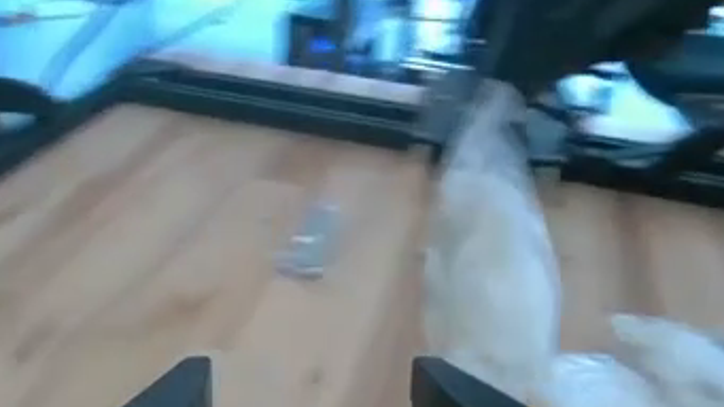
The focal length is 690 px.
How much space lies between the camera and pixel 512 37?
0.217 metres

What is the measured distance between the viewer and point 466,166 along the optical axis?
21.4 centimetres

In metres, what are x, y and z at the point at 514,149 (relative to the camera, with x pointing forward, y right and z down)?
(0.219, 0.045, -0.016)

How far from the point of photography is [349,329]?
0.408m

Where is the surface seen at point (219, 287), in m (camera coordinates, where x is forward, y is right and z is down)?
(0.429, -0.092, 0.054)

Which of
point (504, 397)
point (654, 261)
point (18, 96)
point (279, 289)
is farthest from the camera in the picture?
point (18, 96)

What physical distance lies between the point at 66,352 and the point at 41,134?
286 millimetres

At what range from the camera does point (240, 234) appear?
19.20 inches

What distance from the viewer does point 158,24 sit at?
3897 mm

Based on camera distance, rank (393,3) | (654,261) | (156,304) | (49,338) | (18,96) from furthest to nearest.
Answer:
(393,3) > (18,96) > (654,261) > (156,304) > (49,338)

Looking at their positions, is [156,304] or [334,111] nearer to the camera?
[156,304]

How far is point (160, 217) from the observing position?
49.6 centimetres

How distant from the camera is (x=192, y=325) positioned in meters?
0.390

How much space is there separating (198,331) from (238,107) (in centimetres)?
33.4

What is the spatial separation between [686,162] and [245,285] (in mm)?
390

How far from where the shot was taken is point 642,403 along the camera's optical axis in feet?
1.152

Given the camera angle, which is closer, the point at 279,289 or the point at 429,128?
the point at 279,289

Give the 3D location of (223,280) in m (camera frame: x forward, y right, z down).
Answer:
(0.434, -0.090, 0.050)

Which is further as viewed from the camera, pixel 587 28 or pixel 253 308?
pixel 253 308

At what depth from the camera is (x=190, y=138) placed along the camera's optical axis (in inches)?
24.70

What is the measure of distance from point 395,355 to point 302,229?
0.144 meters

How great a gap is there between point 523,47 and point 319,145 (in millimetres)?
433

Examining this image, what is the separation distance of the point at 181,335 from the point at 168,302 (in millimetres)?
35
